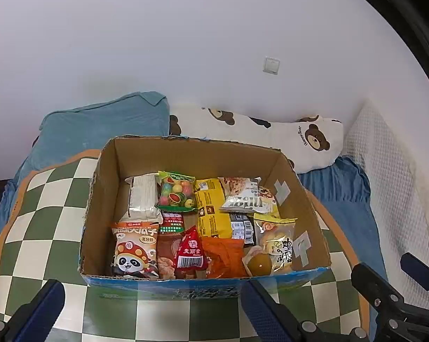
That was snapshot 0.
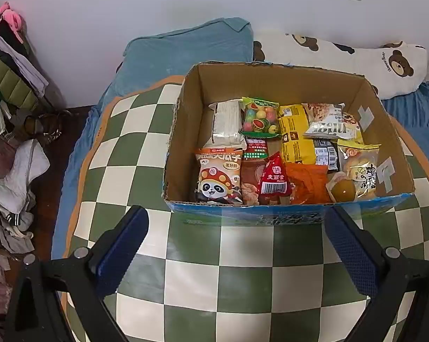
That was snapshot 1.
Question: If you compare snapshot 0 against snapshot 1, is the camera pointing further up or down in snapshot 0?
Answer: up

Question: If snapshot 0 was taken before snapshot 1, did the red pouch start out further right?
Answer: no

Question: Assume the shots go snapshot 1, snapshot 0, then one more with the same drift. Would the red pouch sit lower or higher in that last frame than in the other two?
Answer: lower

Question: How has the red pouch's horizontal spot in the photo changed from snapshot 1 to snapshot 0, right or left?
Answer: left

